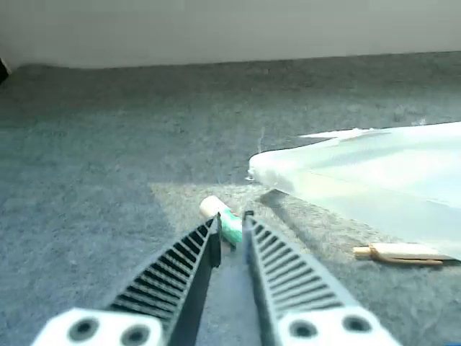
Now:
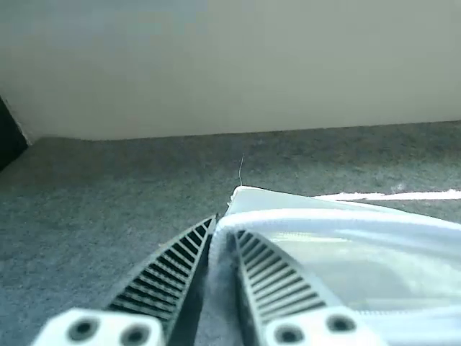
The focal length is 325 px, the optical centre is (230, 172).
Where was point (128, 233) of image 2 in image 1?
[116, 171]
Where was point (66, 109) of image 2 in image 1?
[46, 32]
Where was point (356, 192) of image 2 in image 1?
[371, 128]
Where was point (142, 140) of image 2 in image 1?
[132, 69]
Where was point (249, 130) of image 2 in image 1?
[253, 57]
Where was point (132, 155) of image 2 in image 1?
[121, 85]
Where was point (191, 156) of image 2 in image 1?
[187, 87]
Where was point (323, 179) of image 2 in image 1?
[335, 113]
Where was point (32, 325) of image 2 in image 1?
[11, 266]
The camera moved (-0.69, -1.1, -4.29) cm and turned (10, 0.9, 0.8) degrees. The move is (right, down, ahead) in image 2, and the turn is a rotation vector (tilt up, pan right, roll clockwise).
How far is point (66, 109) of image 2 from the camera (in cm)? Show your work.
Match in image 1: (46, 32)
Lens distortion: small
Without the rotation = (46, 32) rotated by (-10, -0.9, -0.8) degrees = (48, 97)
Disparity in x = 48 - 66 = -18 px
Pixels from centre = 48 - 230 = -182 px
Depth = (focal length * move right - pixels from centre * move ahead) / disparity = (325 * (-0.69) - (-182) * (-4.29)) / (-18) = (-224.25 - 780.78) / (-18) = -1005.03 / (-18) = 55.8 cm
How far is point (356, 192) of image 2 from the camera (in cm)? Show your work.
Match in image 1: (371, 128)
Lens distortion: small
Without the rotation = (371, 128) rotated by (-10, -0.9, -0.8) degrees = (364, 183)
Disparity in y = 183 - 192 = -9 px, too small to triangulate
Estimated depth ≈ 38.5 cm
